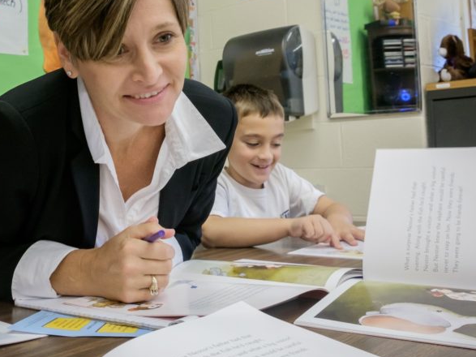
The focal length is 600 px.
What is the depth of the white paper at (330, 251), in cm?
113.1
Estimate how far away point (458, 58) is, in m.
2.430
